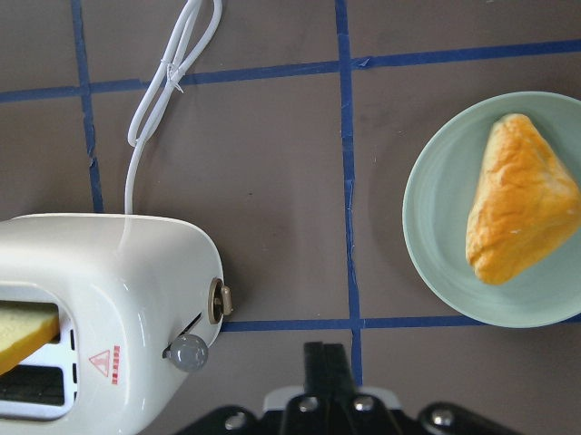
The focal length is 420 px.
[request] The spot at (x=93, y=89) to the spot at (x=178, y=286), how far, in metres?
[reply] Approximately 0.223 metres
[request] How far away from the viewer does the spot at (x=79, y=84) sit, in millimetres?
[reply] Approximately 399 millimetres
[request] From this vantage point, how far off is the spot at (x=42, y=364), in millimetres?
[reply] Approximately 262 millimetres
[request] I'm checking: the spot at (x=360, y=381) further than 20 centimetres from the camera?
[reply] Yes
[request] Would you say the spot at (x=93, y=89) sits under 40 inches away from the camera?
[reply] Yes
